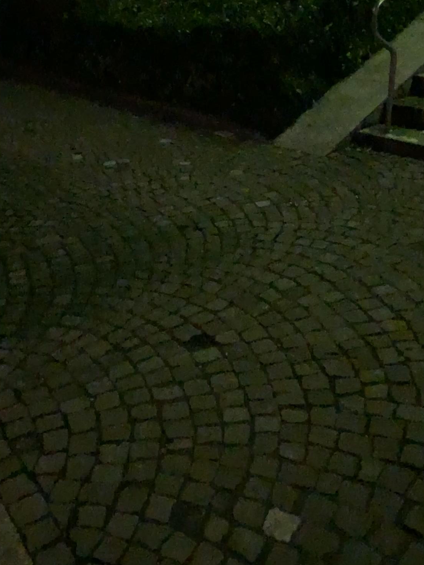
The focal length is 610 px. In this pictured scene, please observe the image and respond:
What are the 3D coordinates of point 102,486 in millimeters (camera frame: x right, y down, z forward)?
(-326, 612, 1802)

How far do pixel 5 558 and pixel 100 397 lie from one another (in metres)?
0.68

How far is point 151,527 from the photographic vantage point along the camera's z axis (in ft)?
5.44

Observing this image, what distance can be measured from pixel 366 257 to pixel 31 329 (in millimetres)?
1640

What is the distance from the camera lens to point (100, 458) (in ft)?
6.27

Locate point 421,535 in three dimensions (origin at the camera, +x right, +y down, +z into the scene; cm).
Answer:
(55, 66, 158)

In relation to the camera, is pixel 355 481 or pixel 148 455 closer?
pixel 355 481

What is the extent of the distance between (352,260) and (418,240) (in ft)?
1.44

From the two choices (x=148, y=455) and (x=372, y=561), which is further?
(x=148, y=455)

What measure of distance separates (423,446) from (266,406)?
52 cm

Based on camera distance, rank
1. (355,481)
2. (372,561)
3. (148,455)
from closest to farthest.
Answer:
(372,561)
(355,481)
(148,455)

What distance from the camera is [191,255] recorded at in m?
3.20

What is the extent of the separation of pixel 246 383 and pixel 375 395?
0.45m

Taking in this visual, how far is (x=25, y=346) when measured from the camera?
101 inches

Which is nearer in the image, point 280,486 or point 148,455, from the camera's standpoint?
point 280,486

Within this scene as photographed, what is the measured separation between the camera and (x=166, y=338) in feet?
8.25

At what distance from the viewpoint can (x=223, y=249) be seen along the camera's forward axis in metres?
3.24

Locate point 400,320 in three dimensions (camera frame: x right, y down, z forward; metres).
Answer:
(0.77, 0.16, 2.45)

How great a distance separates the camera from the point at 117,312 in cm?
275

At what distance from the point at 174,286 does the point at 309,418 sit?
1.12 meters

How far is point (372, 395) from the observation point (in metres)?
2.07

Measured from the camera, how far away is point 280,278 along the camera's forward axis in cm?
289

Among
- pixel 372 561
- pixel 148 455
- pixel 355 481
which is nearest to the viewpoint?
pixel 372 561
